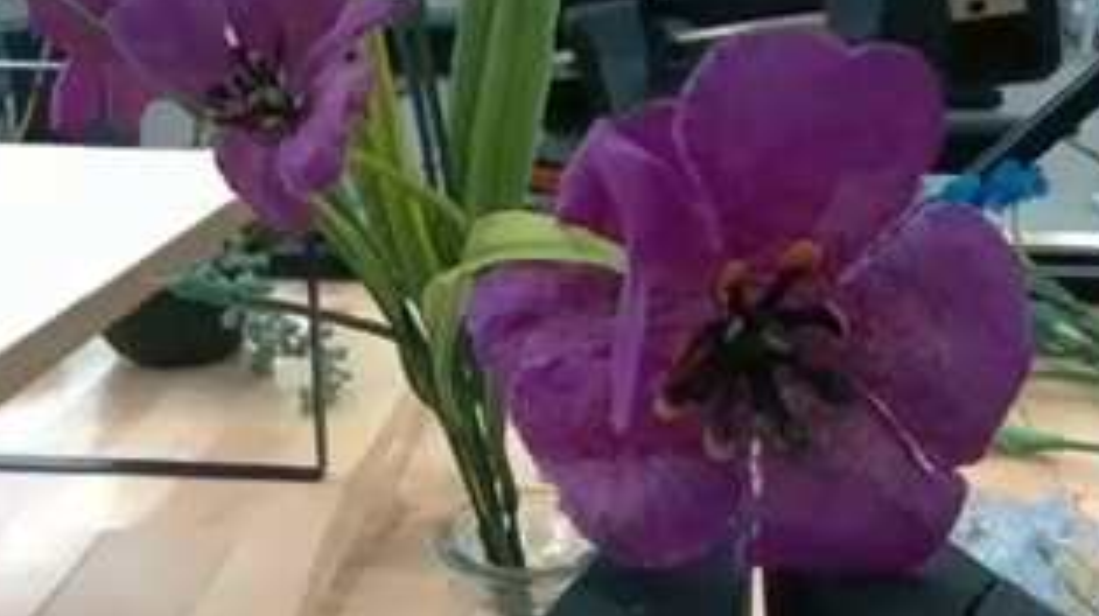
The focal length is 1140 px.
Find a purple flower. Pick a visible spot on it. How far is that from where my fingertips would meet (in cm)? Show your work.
Where the fingertips would meet: at (759, 480), depth ≈ 11.0 cm
Purple flower: at (810, 337), depth ≈ 8.0 cm
Forward = object depth − fingertip depth = 8.0 − 11.0 = -3.0 cm
Right of the fingertips ≈ 0.1 cm
Down from the fingertips ≈ -1.5 cm
Total distance = √(forward² + right² + down²) = √((-3.0)² + 0.1² + (-1.5)²) = 3.4 cm
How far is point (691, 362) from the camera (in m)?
0.08
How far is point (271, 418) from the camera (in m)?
0.54
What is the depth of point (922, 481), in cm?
7.9
